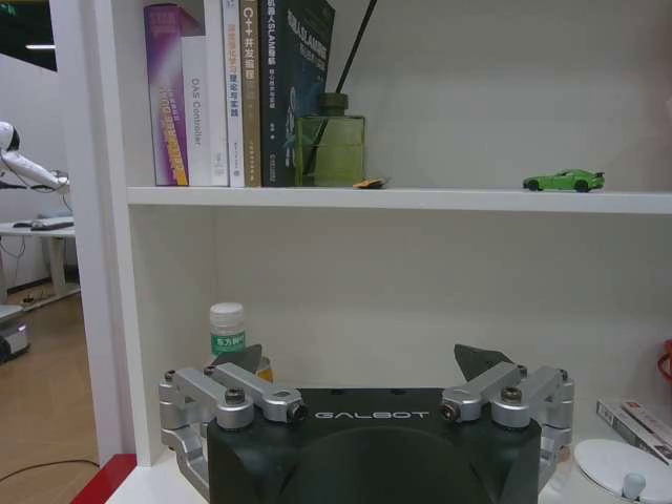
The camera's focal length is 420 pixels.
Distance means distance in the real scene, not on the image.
The spot at (34, 158) and the spot at (196, 214) are 422.0 cm apart.
Relative to the camera, the spot at (57, 276) sits at a depth of 361.1 cm.
The depth of the spot at (532, 150) is 62.0 cm.
Of the spot at (196, 214) and the spot at (154, 131), the one in front from the camera's view is the spot at (154, 131).
Along the camera's viewing axis, the spot at (369, 164) is 64.8 cm out.
Looking at the spot at (139, 415) and the spot at (34, 158), the one further back is the spot at (34, 158).
